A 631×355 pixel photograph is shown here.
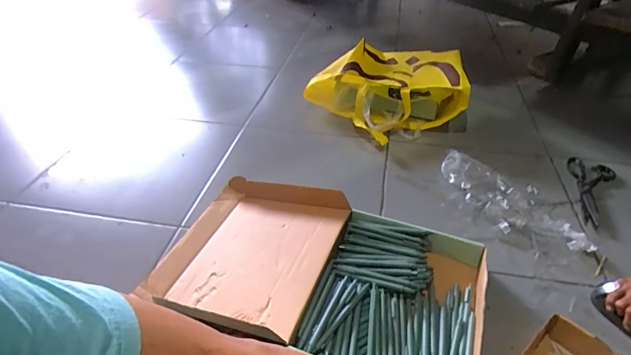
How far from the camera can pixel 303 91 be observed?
1160 millimetres

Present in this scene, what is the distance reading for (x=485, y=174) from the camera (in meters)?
0.889

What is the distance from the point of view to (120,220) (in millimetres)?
818

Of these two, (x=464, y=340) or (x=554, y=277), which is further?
(x=554, y=277)

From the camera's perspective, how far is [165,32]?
182.8cm

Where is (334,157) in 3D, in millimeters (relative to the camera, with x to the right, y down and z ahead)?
(52, -53, 1068)

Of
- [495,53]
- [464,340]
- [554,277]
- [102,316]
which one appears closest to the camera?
[102,316]

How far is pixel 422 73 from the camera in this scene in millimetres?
1180

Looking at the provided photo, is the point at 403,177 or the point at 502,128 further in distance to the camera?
the point at 502,128

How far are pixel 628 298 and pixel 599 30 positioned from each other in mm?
836

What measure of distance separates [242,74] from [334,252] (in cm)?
92.0

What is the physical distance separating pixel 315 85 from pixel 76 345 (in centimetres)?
103.4

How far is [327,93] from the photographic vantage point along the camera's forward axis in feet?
3.895

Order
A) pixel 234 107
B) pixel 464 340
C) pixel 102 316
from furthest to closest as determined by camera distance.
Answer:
pixel 234 107 → pixel 464 340 → pixel 102 316

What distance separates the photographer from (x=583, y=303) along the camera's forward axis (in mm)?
669

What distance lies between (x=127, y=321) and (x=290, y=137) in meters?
0.897

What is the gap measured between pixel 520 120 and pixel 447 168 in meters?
0.435

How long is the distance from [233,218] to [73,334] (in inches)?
24.07

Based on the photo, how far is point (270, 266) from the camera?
0.675 meters

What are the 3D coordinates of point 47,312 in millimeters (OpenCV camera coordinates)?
(-133, 67, 197)

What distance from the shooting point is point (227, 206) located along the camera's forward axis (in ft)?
2.767

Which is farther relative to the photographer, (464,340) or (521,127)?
(521,127)

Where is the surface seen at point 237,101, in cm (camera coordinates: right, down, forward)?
(-25.2, -24.4, 127.9)
